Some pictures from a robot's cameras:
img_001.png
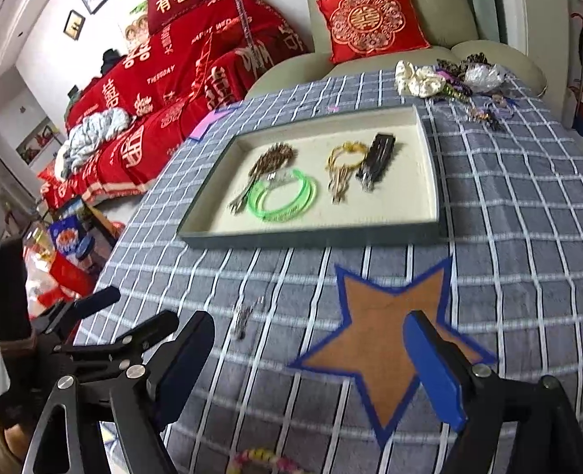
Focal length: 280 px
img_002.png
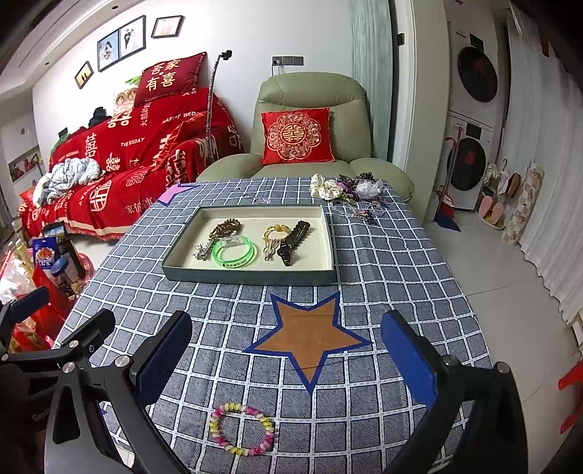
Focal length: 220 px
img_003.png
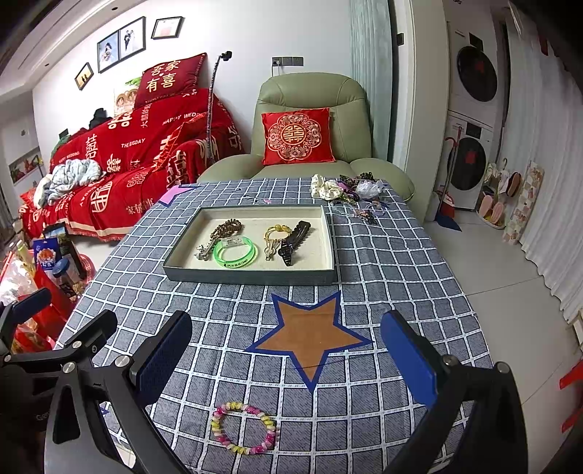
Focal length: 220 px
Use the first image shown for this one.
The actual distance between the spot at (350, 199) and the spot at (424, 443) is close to 0.243 m.
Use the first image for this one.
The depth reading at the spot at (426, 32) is 0.786 m.
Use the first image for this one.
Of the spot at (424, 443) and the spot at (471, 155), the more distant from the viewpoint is the spot at (471, 155).
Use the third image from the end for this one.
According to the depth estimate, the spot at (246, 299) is 0.263 m from the camera.
